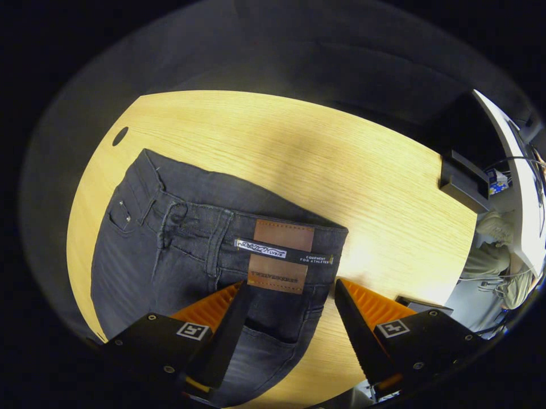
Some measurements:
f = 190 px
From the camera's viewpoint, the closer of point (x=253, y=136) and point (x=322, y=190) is point (x=322, y=190).
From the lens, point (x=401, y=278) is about 132 mm away.
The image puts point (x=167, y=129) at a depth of 231 mm.
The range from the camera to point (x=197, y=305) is 98 mm.
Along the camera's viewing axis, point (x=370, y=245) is 147 mm out.
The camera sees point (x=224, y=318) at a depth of 88 mm.
